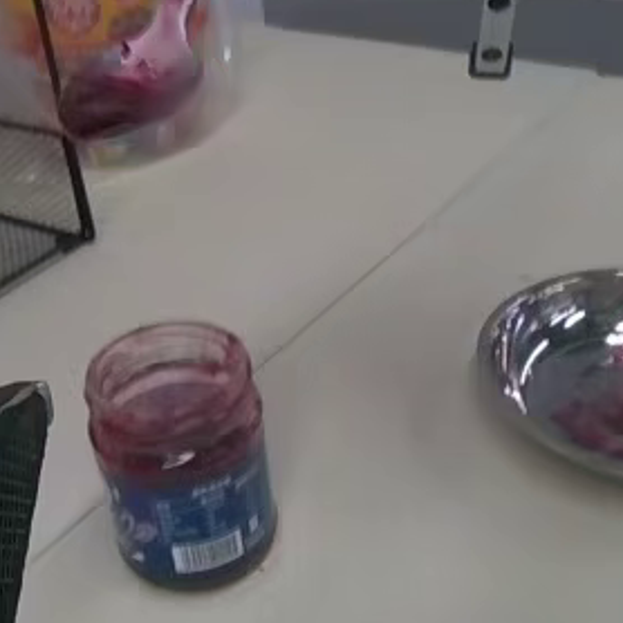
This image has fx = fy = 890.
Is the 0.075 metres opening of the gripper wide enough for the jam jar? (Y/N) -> Y
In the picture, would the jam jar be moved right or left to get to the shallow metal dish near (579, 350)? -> right
